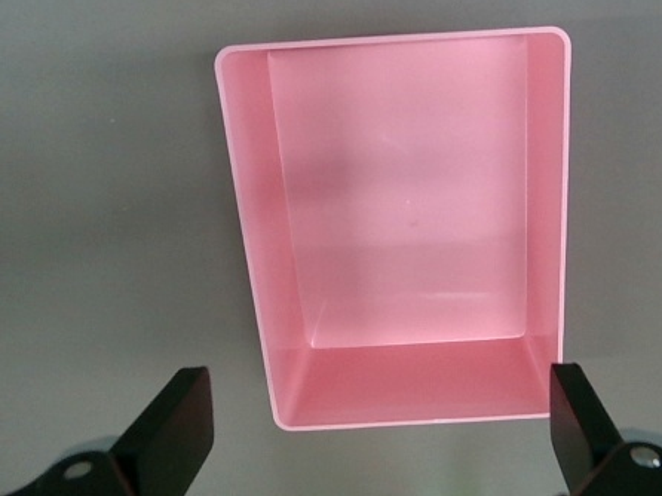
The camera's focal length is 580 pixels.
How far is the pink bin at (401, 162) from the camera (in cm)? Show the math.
Physical span ≈ 32.7 cm
Edges: (391, 36), (413, 423)
Span in pixels = √((413 - 391)² + (423 - 36)²) = 388 px
Distance from the camera = focal length · physical span / span in pixels = 580 · 32.7 / 388 = 48.9 cm
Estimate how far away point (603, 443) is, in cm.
11.3
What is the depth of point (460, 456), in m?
0.616
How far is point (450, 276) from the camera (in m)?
0.549
